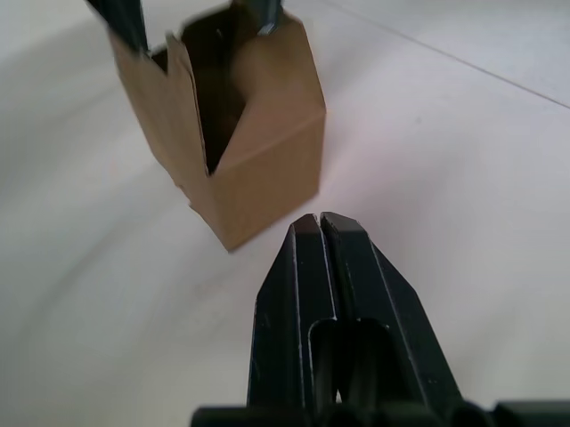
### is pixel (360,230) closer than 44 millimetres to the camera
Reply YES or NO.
NO

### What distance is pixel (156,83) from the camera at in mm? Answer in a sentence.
The z-distance from the camera to pixel (156,83) is 140 millimetres.

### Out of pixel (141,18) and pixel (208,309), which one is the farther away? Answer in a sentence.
Between pixel (208,309) and pixel (141,18), the one that lies farther from the camera is pixel (208,309).

